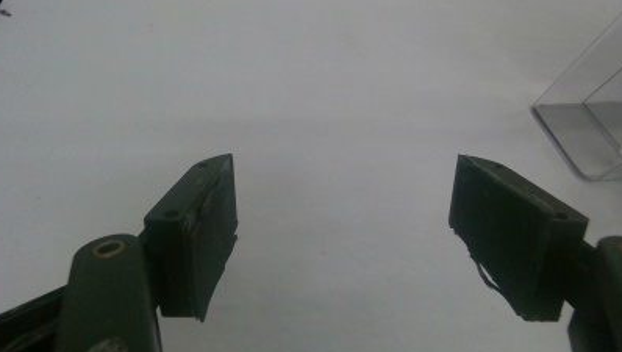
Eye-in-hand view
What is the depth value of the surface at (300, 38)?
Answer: About 221 mm from the camera.
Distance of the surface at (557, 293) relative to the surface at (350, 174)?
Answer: About 103 mm.
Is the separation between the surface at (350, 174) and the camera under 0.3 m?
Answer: Yes.
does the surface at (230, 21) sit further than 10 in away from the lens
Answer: No.
